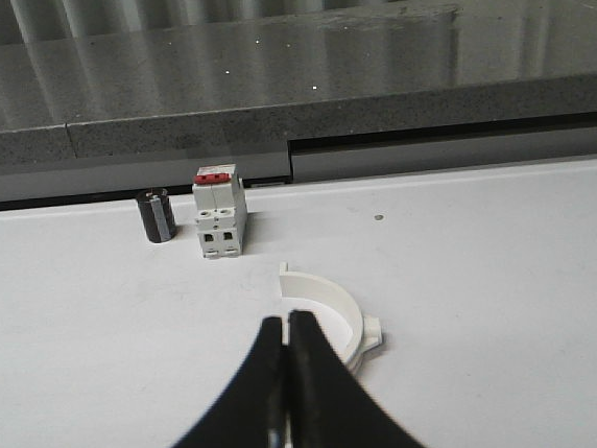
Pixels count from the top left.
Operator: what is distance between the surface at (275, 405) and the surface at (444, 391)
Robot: Roughly 26.7 centimetres
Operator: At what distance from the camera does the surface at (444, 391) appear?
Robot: Roughly 31.9 centimetres
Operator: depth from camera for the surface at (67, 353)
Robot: Roughly 37.8 centimetres
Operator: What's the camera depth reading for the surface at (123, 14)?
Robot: Roughly 104.6 centimetres
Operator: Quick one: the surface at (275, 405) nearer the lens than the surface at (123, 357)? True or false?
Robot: True
